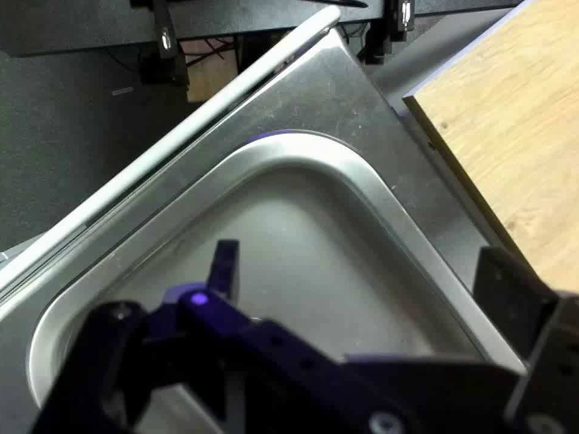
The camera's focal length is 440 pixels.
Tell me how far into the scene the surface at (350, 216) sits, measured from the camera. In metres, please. approximately 0.571 metres
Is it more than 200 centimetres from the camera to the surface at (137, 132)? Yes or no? no
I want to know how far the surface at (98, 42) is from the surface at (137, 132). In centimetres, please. approximately 95.1 centimetres
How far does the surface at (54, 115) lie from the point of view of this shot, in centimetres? approximately 132.4 centimetres
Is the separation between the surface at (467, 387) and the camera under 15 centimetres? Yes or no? yes
